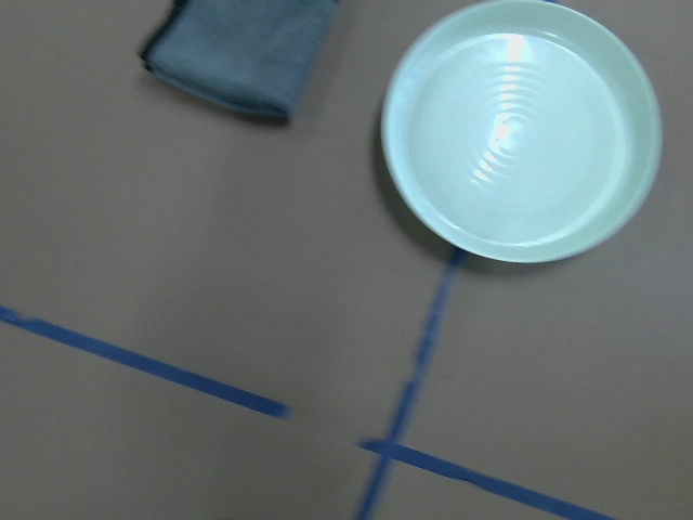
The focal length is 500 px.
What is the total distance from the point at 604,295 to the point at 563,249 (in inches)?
1.87

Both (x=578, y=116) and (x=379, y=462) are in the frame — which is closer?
(x=379, y=462)

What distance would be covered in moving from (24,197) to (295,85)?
204 mm

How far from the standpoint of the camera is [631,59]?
1.140 ft

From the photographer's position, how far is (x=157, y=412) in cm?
33.2

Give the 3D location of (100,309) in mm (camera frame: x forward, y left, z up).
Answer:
(339, 168, -35)

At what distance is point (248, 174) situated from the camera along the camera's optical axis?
35.1cm

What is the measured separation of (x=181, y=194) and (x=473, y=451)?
0.865 ft

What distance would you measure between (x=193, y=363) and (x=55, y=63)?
9.34 inches

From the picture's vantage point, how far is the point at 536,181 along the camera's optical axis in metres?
0.348

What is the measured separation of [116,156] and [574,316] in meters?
0.337

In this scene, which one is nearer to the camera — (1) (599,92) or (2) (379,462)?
(2) (379,462)

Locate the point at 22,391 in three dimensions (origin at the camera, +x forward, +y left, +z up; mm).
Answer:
(333, 217, -89)

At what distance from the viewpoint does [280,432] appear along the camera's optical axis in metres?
0.331

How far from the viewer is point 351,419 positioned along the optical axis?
0.332 m

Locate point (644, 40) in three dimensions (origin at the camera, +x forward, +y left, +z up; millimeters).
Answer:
(367, -219, 160)

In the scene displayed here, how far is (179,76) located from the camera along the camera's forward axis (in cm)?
34.5

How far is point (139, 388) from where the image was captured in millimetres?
333

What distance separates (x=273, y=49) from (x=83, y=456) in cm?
30.1

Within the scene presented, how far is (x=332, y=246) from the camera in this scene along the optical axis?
1.134ft

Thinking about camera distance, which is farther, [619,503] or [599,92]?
[599,92]
